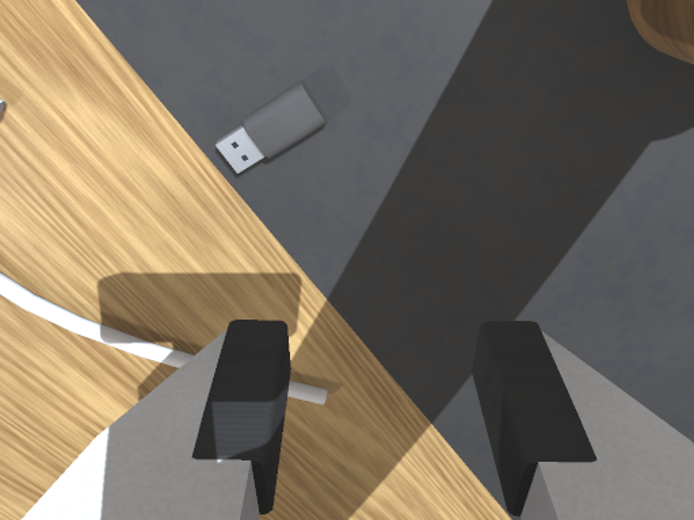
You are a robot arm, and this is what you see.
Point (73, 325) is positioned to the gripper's left.
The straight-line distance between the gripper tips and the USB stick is 9.5 centimetres.
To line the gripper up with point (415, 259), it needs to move 1.9 centimetres to the right.
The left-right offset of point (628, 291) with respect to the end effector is 10.8 centimetres to the right.
